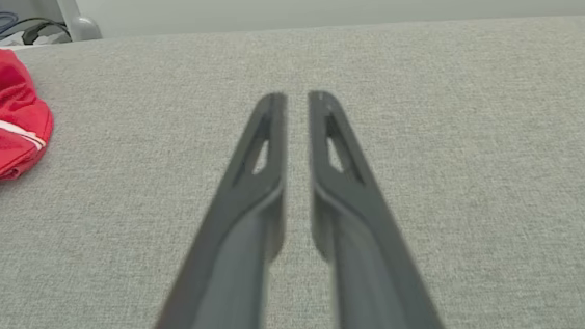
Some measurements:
i need the depth for the point at 69,17
A: 54.6in B: 28.4in
B: 28.4in
The point at 69,17 and the point at 340,67: distance?
A: 10.4in B: 20.4in
B: 20.4in
Work out which of the point at 340,67 and the point at 88,164 is closer to the camera.
A: the point at 340,67 B: the point at 88,164
B: the point at 88,164
Depth reading at the point at 550,73?
A: 2.4in B: 7.9in C: 14.4in D: 4.4in
C: 14.4in
Can you tell how far the point at 394,119 is from the camera?
A: 13.3in B: 20.7in C: 32.2in D: 8.5in
A: 13.3in
What's the range from the camera to the point at 531,139?
A: 112.9in B: 12.4in C: 25.9in D: 54.1in
B: 12.4in
From the camera, how far is the point at 478,100?
A: 4.0in B: 13.6in C: 7.4in
B: 13.6in
Using depth, how far is the point at 394,119 from the point at 550,73?
A: 1.4in B: 2.6in C: 9.5in D: 5.0in
D: 5.0in
